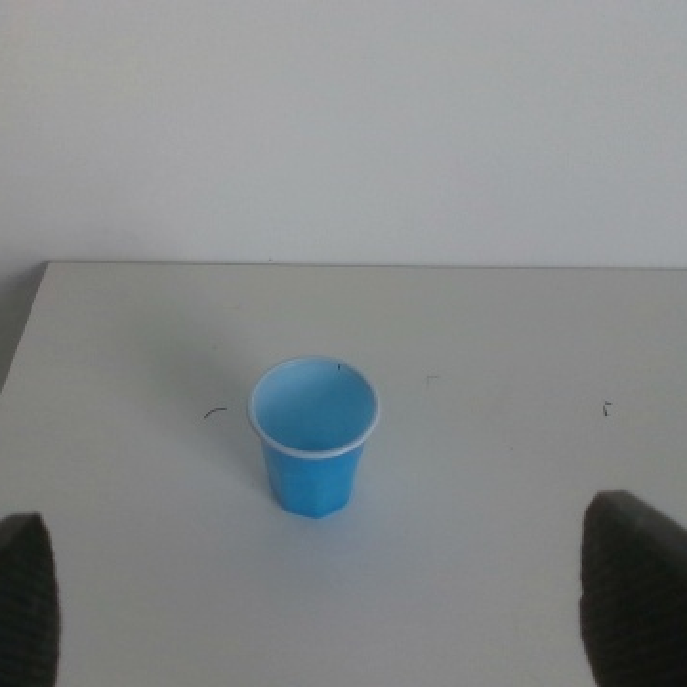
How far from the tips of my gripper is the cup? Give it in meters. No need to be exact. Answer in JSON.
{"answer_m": 0.39}

